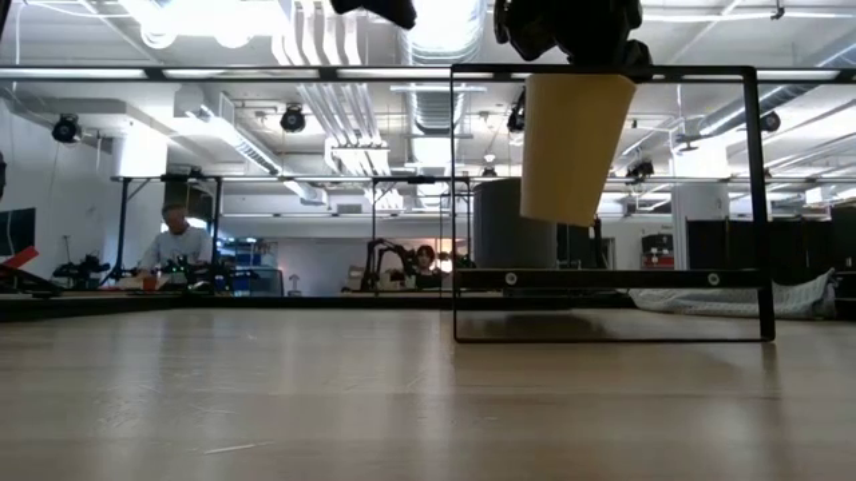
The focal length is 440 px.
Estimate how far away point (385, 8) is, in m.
0.419
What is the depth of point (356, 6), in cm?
49.1
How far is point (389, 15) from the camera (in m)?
0.420
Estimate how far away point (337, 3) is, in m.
0.463
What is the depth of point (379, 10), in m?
0.421
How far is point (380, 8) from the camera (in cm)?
41.9
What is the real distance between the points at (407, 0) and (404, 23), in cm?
2.4
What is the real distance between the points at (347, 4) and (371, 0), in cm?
8.6
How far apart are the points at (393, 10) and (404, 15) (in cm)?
2.2
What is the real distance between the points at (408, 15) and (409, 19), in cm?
1.9
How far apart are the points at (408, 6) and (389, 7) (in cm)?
2.8
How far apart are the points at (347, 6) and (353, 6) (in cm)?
0.7
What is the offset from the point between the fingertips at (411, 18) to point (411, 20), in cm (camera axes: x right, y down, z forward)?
0.0, -0.1, 0.7
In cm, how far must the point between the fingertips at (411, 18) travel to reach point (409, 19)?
0.8
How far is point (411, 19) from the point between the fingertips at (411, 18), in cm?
0.8
